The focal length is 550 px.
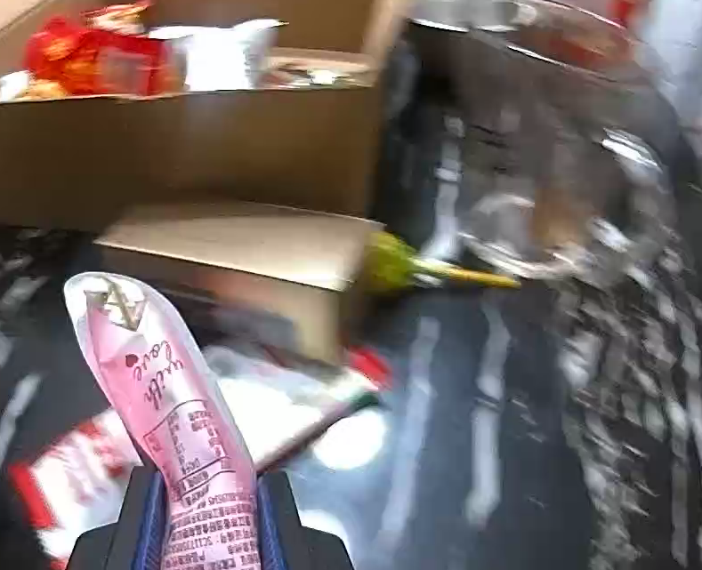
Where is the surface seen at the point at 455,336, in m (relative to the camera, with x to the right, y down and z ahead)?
(0.045, 0.021, 0.229)

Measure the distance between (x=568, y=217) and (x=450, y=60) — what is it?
0.189m

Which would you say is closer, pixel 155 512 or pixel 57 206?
pixel 155 512

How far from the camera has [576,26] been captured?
0.314 m

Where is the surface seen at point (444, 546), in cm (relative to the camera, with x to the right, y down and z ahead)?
(3.5, 8.5, 16.8)

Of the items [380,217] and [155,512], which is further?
[380,217]

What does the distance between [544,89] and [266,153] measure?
0.112m

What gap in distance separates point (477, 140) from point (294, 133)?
75 millimetres

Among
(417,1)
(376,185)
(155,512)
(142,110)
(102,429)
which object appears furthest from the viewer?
(417,1)

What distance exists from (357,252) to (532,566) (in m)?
0.129

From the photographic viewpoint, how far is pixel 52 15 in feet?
1.059

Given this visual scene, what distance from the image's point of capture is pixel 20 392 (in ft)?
0.644

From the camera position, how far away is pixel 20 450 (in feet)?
0.585

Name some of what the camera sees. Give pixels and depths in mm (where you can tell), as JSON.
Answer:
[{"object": "pink snack pouch", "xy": [169, 410], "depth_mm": 117}, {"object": "glass mug", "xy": [560, 160]}, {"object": "small gold-brown carton", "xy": [249, 249], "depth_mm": 197}, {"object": "open cardboard box", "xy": [151, 151], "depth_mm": 217}, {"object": "red-and-white packet", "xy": [80, 472], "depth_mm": 167}]

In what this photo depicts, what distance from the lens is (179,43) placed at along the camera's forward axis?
0.846 ft

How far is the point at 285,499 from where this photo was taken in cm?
10.4

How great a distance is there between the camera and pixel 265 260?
0.192m

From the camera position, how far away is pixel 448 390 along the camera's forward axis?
0.211m
